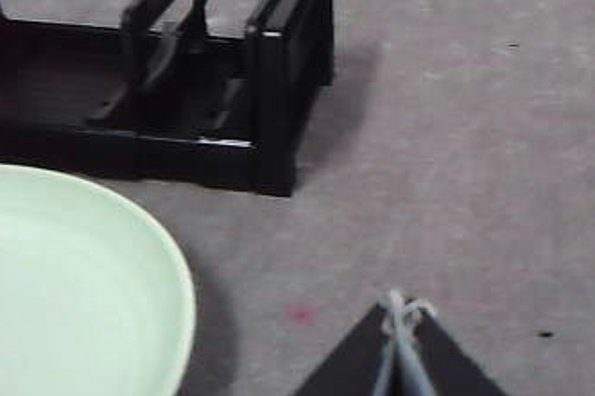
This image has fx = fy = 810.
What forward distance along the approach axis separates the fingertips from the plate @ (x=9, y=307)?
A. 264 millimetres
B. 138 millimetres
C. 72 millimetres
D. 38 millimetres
B
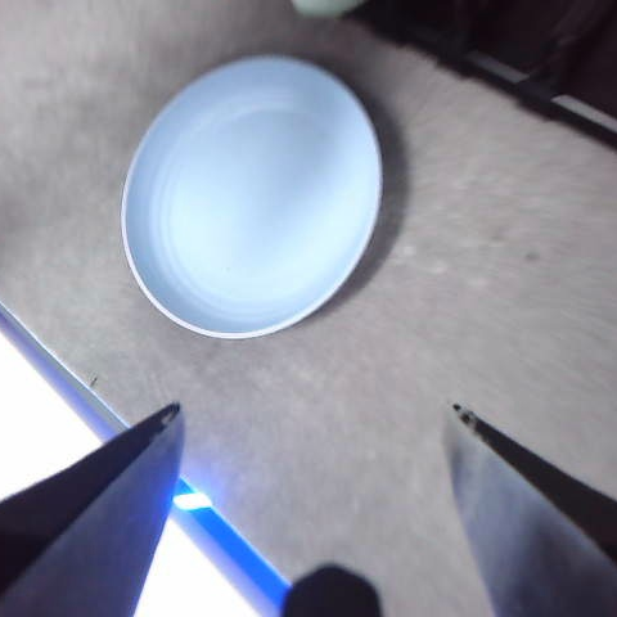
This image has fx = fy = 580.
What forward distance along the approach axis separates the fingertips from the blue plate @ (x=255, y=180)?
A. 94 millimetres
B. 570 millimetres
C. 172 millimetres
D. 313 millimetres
D
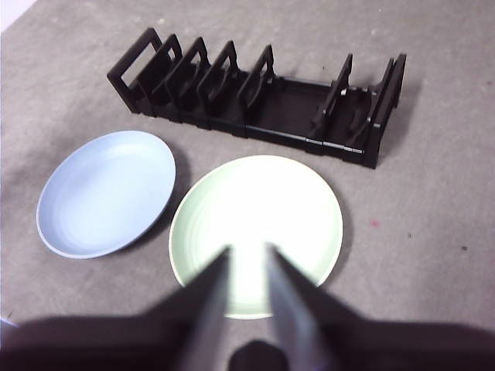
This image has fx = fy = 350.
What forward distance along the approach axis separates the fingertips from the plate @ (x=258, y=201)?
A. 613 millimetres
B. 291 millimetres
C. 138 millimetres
B
